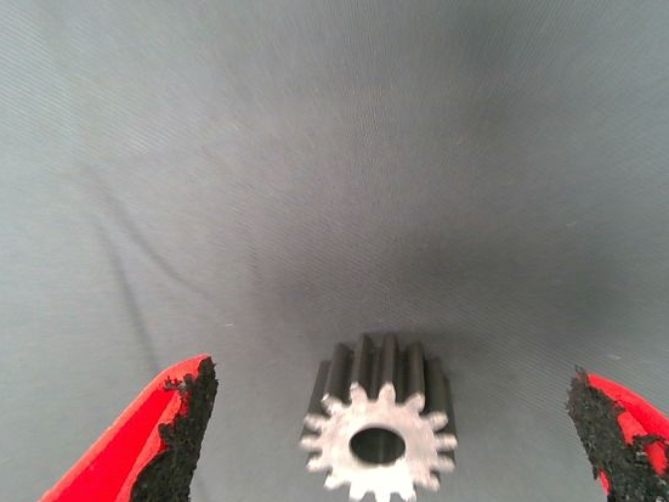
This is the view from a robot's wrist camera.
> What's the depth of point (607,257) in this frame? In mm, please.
The depth is 127 mm.
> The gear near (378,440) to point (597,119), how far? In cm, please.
They're about 10.4 cm apart.
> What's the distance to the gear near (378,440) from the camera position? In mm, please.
It's 134 mm away.
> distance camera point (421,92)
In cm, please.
Approximately 11.8 cm.
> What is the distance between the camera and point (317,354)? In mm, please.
150 mm from the camera.
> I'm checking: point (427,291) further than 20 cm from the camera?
no
